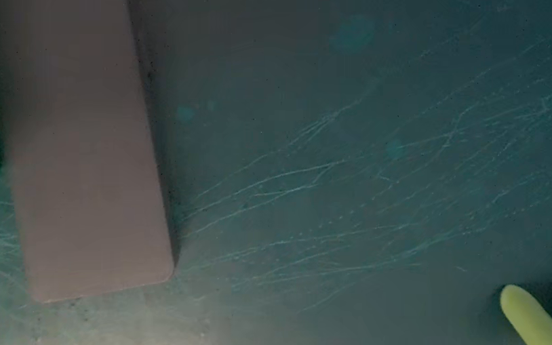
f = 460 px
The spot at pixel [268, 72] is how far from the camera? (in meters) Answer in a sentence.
Relative to the camera, the spot at pixel [268, 72] sits at a depth of 0.223 meters.
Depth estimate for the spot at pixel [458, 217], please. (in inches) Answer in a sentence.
The distance between the lens and the spot at pixel [458, 217] is 9.5 inches.
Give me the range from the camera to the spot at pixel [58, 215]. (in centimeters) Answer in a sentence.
The distance from the camera to the spot at pixel [58, 215] is 18.3 centimeters.
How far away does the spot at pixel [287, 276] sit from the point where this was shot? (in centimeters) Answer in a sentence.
In camera coordinates, the spot at pixel [287, 276] has a depth of 22.7 centimeters.
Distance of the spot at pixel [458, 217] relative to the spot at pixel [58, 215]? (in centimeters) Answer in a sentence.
The spot at pixel [58, 215] and the spot at pixel [458, 217] are 18.1 centimeters apart.
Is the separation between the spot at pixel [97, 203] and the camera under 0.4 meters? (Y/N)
Y
